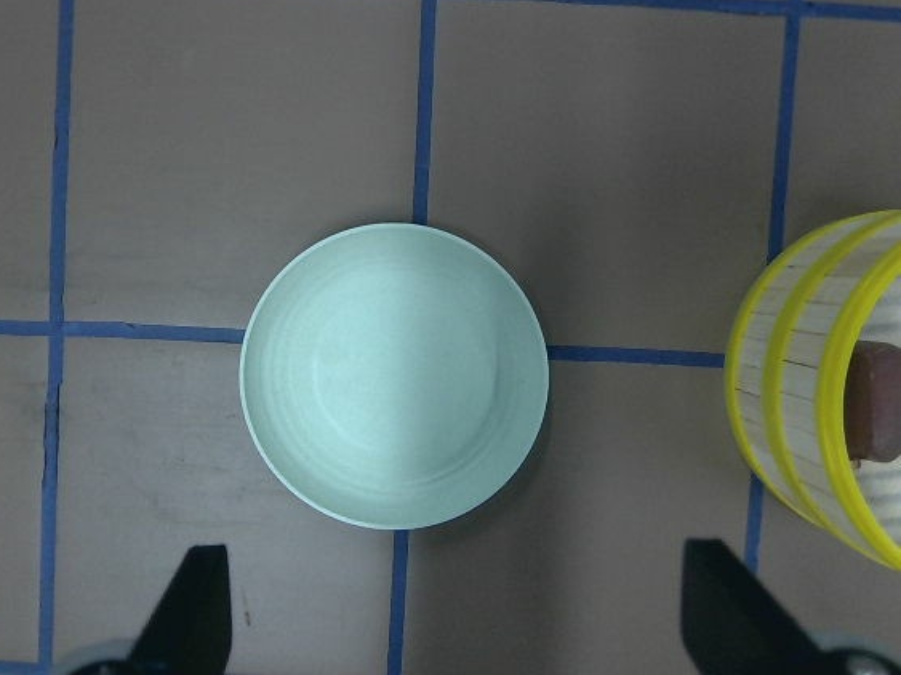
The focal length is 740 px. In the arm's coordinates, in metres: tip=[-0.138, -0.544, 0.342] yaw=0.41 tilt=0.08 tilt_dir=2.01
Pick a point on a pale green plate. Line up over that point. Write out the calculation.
Pale green plate: at (394, 367)
Going straight down, the gripper lands at: (413, 364)
Offset right in the image: about -0.012 m
Offset up in the image: about -0.001 m
Image right, in the arm's axes = (cos(yaw), sin(yaw)) = (cos(0.41), sin(0.41)) = (0.917, 0.399)
Image up, in the arm's axes = (-sin(yaw), cos(yaw)) = (-0.399, 0.917)
Move = offset right * image right + offset up * image up = -0.012 * (0.917, 0.399) + (-0.001) * (-0.399, 0.917) = (-0.011, -0.006) m
Target = tip + move = (-0.138, -0.544) + (-0.011, -0.006) = (-0.149, -0.550) m
Distance to move = sqrt((-0.011)^2 + (-0.006)^2) = 0.013 m
Lined up before the move (within 0.02 m)? 0.013 < 0.02, so yes
